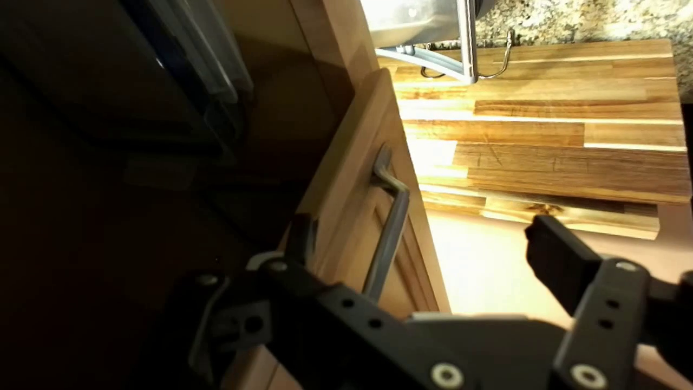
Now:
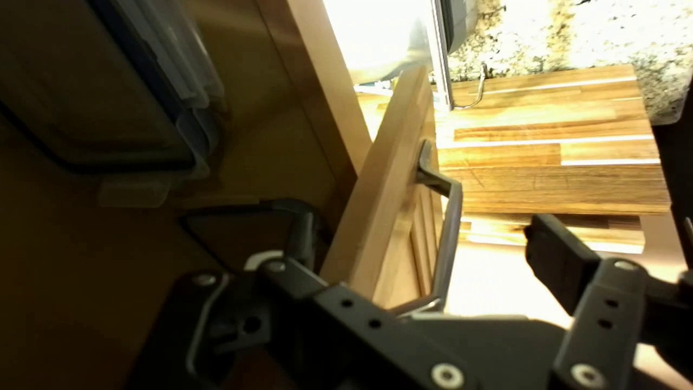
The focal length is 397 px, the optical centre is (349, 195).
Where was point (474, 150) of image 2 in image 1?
[494, 125]
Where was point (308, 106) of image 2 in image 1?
[336, 100]
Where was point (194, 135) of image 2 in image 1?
[221, 126]
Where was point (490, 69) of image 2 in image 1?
[518, 36]
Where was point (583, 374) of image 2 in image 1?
on the gripper
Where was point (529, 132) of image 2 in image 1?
[553, 109]
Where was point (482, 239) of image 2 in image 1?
[496, 216]
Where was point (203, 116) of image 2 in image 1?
[230, 107]
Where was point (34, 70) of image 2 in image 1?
[60, 51]
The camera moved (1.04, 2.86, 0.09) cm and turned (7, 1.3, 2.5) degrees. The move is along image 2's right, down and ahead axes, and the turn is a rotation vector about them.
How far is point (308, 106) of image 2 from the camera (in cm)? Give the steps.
Match in image 1: (336, 100)
Lens distortion: small
Corrected for the turn = (336, 100) rotated by (-7, -1.3, -2.5) degrees = (324, 151)
Disparity in y = 151 - 106 = 45 px
Pixels from centre = 151 - 195 = -44 px
Depth = (focal length * move down - pixels from centre * move ahead) / disparity = (397 * 2.86 - (-44) * 0.09) / 45 = (1135.42 - (-3.96)) / 45 = 1139.38 / 45 = 25.3 cm
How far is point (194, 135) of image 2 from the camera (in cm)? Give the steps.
Match in image 1: (221, 126)
Lens distortion: small
Corrected for the turn = (221, 126) rotated by (-7, -1.3, -2.5) degrees = (211, 181)
Disparity in y = 181 - 135 = 46 px
Pixels from centre = 181 - 195 = -14 px
Depth = (focal length * move down - pixels from centre * move ahead) / disparity = (397 * 2.86 - (-14) * 0.09) / 46 = (1135.42 - (-1.26)) / 46 = 1136.68 / 46 = 24.7 cm
